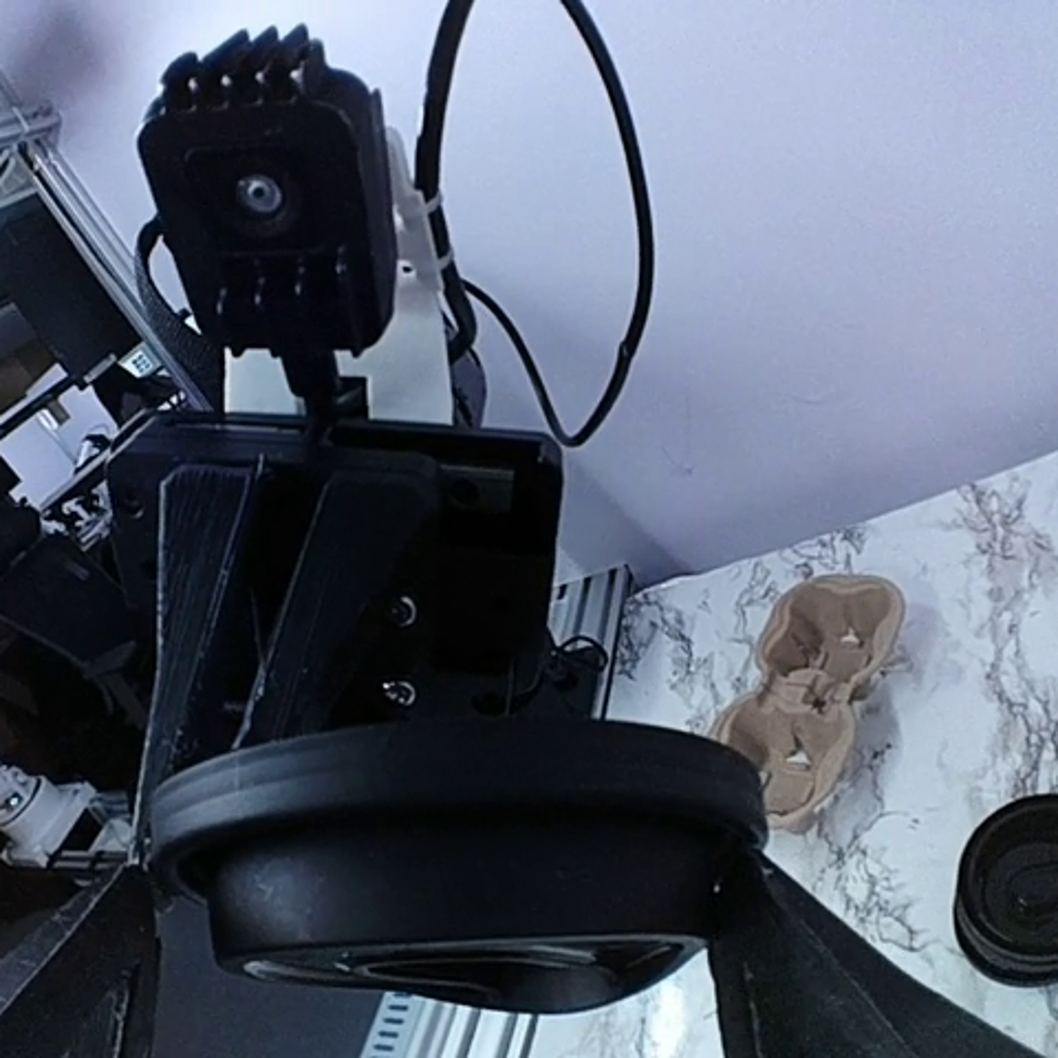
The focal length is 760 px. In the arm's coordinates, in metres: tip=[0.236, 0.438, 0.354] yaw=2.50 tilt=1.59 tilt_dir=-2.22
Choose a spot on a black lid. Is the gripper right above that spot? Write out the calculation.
Black lid: at (1043, 880)
Spot straight below the gripper: (519, 983)
Error right in the image ≈ 0.163 m
Error up in the image ≈ 0.096 m
Image right, in the arm's axes = (cos(yaw), sin(yaw)) = (cos(2.50), sin(2.50)) = (-0.801, 0.598)
Image up, in the arm's axes = (-sin(yaw), cos(yaw)) = (-0.598, -0.801)
Move = error right * image right + error up * image up = 0.163 * (-0.801, 0.598) + 0.096 * (-0.598, -0.801) = (-0.188, 0.021) m
Target = tip + move = (0.236, 0.438) + (-0.188, 0.021) = (0.048, 0.459) m
Length of the move = sqrt((-0.188)^2 + 0.021^2) = 0.189 m
Lined up (within 0.02 m)? 0.189 >= 0.02, so no
